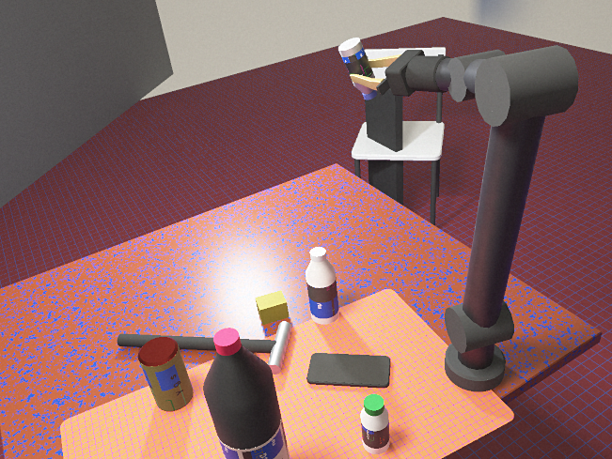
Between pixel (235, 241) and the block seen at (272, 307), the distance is 13 in.
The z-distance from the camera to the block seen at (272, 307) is 43 in.
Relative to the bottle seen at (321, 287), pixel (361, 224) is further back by 13 in.
